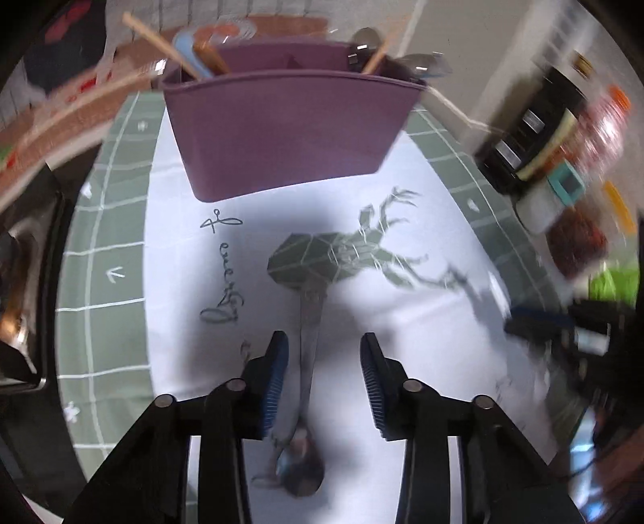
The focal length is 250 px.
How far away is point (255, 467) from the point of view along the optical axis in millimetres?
108

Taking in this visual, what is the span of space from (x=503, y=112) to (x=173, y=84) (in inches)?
16.29

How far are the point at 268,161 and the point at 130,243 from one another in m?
0.125

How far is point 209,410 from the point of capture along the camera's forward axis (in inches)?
2.49

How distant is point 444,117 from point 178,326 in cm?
40.1

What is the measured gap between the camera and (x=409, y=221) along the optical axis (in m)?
0.210

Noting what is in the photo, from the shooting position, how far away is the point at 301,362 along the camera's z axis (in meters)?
0.142

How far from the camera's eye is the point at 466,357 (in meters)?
0.161

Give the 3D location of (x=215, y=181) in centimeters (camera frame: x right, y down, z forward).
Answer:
(-8.0, -6.8, 16.4)

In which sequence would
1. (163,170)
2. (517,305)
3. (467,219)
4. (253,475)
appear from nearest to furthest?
1. (253,475)
2. (517,305)
3. (163,170)
4. (467,219)

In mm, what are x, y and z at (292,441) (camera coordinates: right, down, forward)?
(-18, 98, 119)

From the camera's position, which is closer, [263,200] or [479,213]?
[263,200]

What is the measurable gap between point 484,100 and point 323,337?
0.360m

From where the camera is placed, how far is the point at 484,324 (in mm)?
177

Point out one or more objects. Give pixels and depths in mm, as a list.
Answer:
- purple holder [290, 133]: 153 mm
- white cloth [422, 342]: 160 mm
- metal spoon [308, 383]: 137 mm

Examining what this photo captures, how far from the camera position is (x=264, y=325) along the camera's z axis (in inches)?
5.80

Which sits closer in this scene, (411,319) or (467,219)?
(411,319)

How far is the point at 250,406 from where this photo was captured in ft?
0.234
